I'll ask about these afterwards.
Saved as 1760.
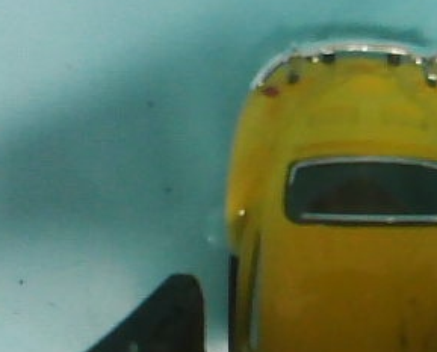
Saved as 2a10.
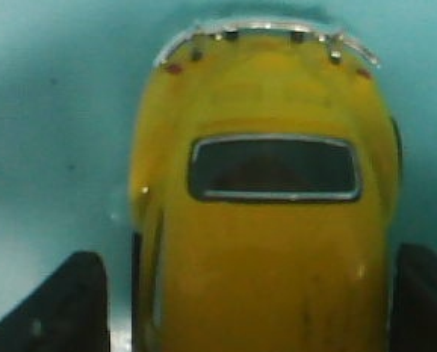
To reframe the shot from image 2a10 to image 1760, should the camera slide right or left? left
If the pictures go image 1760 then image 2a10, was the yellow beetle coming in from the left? no
